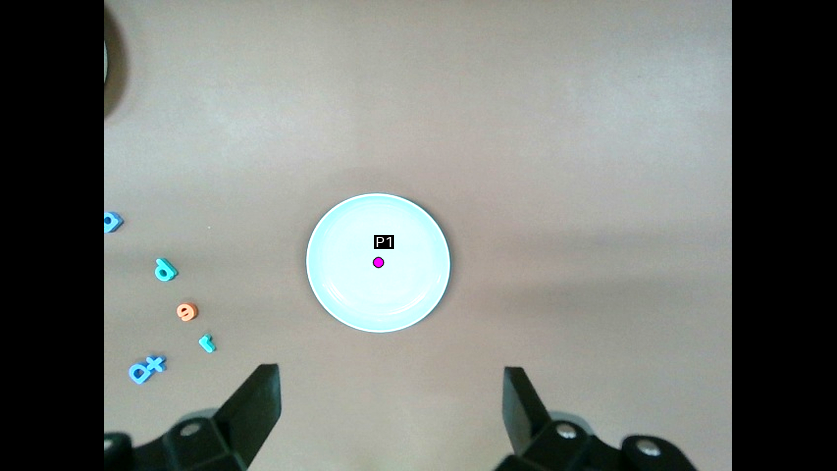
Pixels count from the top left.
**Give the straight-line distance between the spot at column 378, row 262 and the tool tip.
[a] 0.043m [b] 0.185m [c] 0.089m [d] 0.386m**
[d] 0.386m

